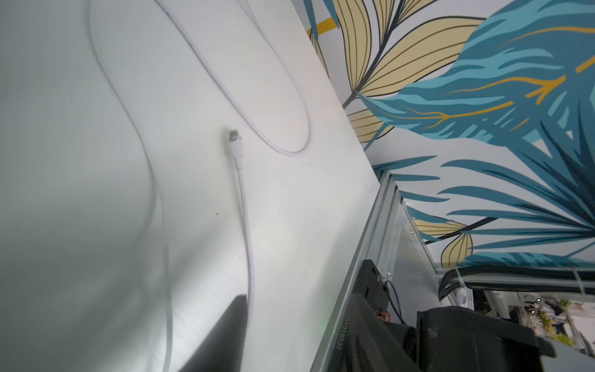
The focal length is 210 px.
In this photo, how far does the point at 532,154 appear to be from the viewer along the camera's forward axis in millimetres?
321

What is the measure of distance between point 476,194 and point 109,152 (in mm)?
532

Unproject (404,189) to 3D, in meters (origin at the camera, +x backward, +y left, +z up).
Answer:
(-0.463, -0.239, -0.011)

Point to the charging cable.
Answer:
(242, 193)

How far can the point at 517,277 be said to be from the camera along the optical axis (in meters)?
0.420

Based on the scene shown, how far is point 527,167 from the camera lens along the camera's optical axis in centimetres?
33.4

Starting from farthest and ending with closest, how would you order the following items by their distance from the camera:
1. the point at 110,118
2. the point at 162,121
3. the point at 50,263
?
the point at 162,121 > the point at 110,118 > the point at 50,263

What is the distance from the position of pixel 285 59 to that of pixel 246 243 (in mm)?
229

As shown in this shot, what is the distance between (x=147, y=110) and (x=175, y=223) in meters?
0.077

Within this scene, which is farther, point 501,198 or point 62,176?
point 501,198

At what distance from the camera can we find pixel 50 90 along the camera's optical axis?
11.5 cm

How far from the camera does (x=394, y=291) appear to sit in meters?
0.339

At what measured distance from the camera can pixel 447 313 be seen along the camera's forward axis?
0.177 m

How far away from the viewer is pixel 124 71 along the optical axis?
14.1 cm

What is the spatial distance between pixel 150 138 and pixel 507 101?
44.5cm

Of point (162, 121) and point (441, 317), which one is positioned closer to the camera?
point (162, 121)

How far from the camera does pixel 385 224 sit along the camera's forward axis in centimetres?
37.7

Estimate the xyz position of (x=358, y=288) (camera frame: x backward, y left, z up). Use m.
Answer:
(-0.266, -0.079, -0.125)
